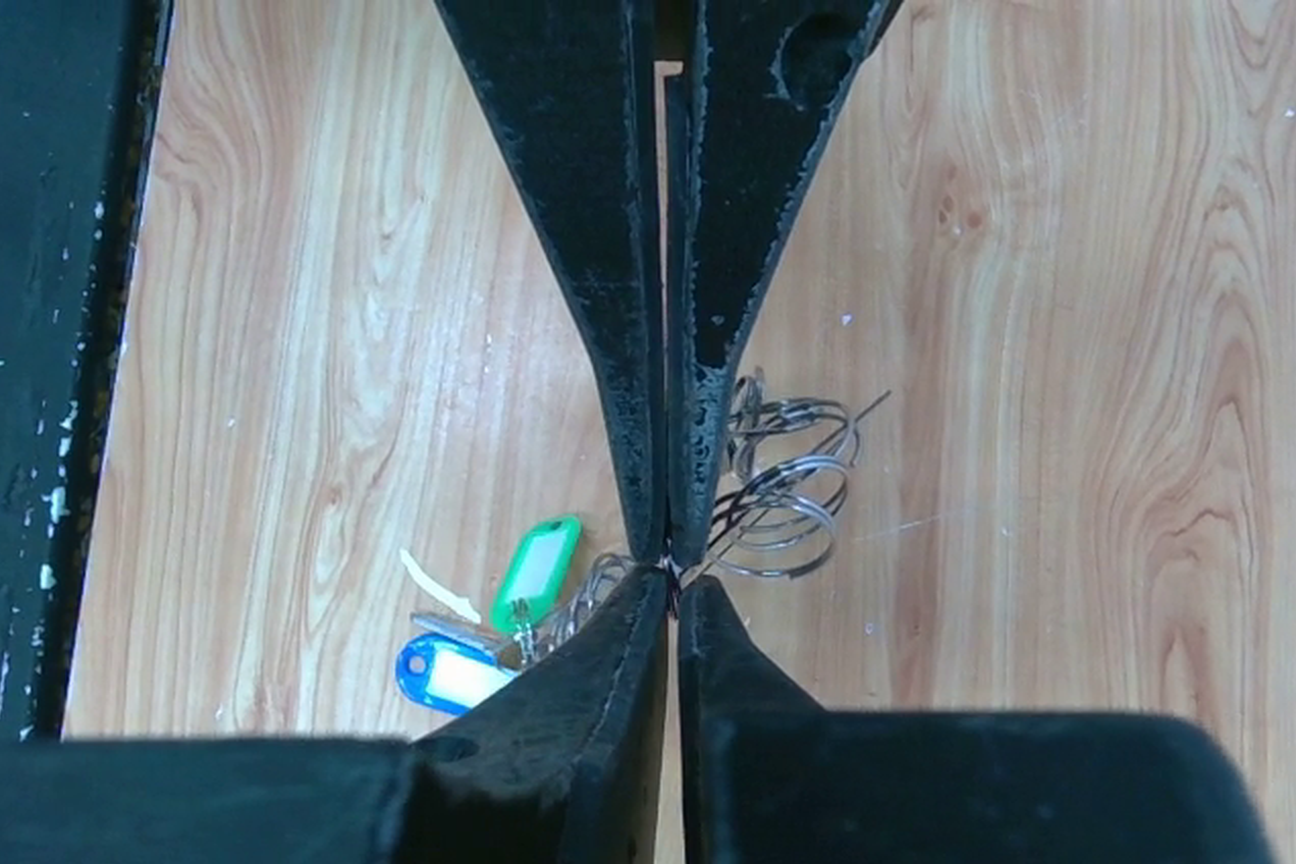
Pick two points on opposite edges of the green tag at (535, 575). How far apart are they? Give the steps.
Physical span ≈ 4.0 cm
Edges: (510, 634), (562, 516)
Apparent span = √((562 − 510)² + (634 − 516)²) = 129 px
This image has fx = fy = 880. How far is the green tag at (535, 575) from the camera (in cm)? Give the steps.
Distance = focal length × physical span ÷ apparent span = 880 × 4.0 ÷ 129 = 27.3 cm
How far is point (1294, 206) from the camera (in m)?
0.314
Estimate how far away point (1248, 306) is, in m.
0.308
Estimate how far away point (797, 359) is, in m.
0.296
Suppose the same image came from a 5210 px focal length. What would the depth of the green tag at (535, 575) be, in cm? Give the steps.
Distance = focal length × physical span ÷ apparent span = 5210 × 4.0 ÷ 129 = 161.6 cm
